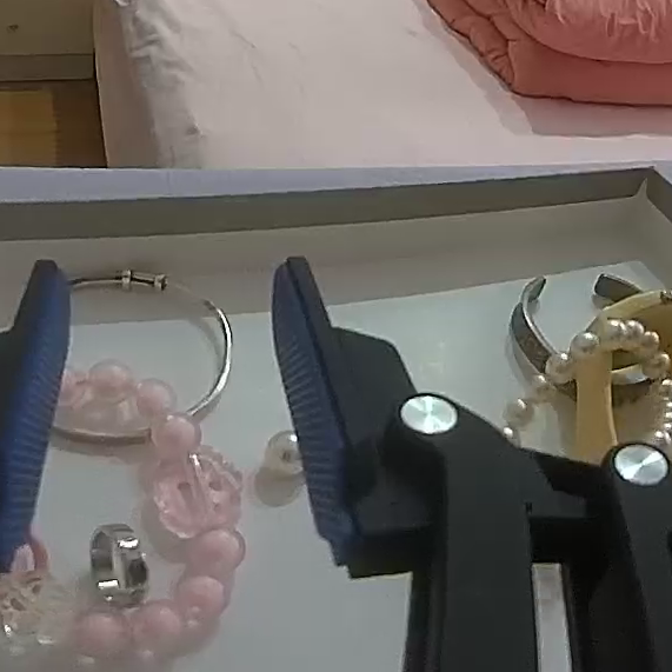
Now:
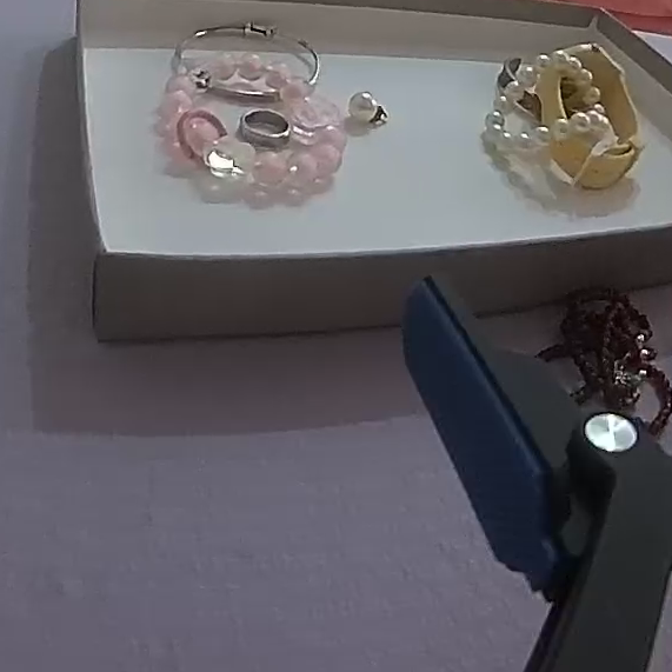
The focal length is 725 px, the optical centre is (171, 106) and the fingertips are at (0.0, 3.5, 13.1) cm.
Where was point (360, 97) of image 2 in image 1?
[284, 440]
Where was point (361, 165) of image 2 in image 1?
[275, 561]
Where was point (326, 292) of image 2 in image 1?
out of view
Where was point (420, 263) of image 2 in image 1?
out of view
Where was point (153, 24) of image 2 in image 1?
out of view
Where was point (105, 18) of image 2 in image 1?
out of view
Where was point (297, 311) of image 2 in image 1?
out of view
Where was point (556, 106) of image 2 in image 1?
[603, 400]
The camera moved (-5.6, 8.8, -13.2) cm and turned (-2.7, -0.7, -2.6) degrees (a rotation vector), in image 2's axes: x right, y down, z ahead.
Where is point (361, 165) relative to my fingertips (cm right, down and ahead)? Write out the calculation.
Match in image 1: (275, 561)
Lens distortion: too large to triangulate
Depth by eye ≈ 29.2 cm
Right of the camera ≈ 7.9 cm
Down from the camera ≈ 2.5 cm
Offset = (right, down, depth) - fingertips = (7.9, 2.5, 29.2) - (0.0, 3.5, 13.1) = (7.9, -1.0, 16.1) cm
Would closing now pinch that exact spot? no
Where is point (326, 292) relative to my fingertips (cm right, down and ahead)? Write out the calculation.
Match in image 1: out of view, so can't triangulate
Depth by eye ≈ 19.9 cm
Right of the camera ≈ 4.4 cm
Down from the camera ≈ 5.3 cm
Offset = (right, down, depth) - fingertips = (4.4, 5.3, 19.9) - (0.0, 3.5, 13.1) = (4.4, 1.8, 6.8) cm
Would closing now pinch that exact spot? no
